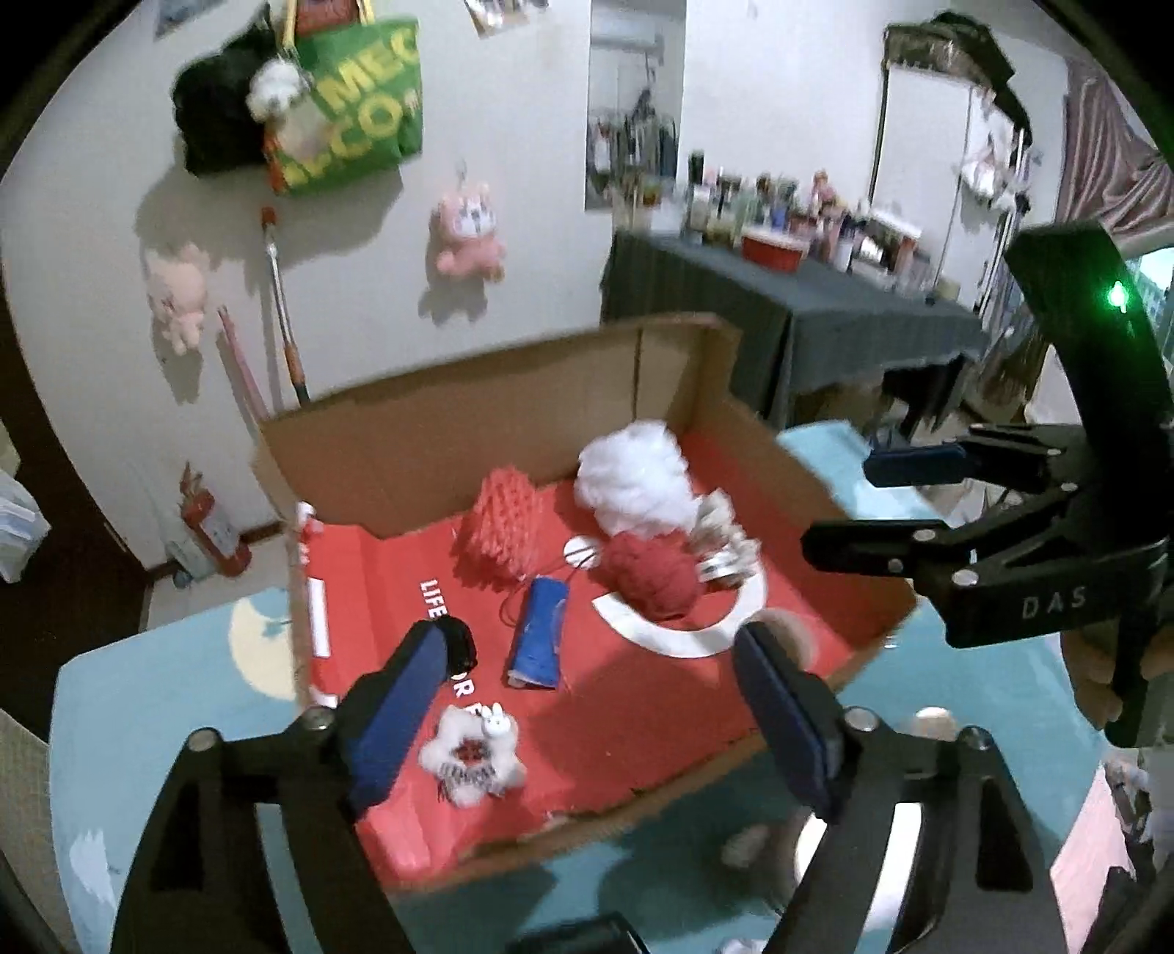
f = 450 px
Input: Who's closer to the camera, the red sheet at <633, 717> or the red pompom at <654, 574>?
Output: Pretty sure it's the red sheet.
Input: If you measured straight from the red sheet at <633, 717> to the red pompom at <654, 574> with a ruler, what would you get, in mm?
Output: Looks like 92 mm.
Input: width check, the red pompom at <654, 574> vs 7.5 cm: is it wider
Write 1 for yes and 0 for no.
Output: 0
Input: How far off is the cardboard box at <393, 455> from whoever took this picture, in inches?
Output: It's 11.6 in away.
